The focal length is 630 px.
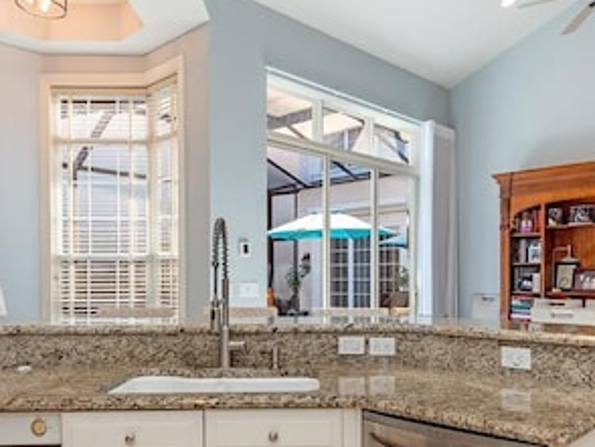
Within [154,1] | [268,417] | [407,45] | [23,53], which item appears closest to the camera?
[268,417]

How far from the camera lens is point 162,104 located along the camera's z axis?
17.0 feet

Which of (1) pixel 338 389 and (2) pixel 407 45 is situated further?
(2) pixel 407 45

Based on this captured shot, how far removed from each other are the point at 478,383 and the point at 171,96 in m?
3.82

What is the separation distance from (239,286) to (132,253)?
98 centimetres

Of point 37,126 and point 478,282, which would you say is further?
point 478,282

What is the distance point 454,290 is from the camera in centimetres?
698

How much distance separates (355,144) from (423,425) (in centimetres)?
481

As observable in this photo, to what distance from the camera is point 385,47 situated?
617 centimetres

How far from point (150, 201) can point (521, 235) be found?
3.47 meters

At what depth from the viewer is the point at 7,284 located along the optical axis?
5046mm

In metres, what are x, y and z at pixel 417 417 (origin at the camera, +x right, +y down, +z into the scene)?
(0.32, 0.51, 1.59)

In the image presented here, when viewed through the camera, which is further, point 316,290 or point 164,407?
point 316,290

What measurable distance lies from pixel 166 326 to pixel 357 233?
3883mm

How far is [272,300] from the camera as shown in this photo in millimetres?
5227

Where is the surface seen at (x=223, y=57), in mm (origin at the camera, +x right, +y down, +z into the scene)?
(-532, -1209, 4845)

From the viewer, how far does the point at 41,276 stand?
519 cm

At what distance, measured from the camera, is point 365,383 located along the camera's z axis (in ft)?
6.35

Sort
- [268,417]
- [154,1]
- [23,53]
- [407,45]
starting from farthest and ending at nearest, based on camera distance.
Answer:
[407,45], [23,53], [154,1], [268,417]

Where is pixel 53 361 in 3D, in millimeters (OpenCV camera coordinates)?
(-887, 511, 2330)

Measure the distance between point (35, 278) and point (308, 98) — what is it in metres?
2.73

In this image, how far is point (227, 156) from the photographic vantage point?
4804 millimetres

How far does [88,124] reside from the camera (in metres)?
5.33
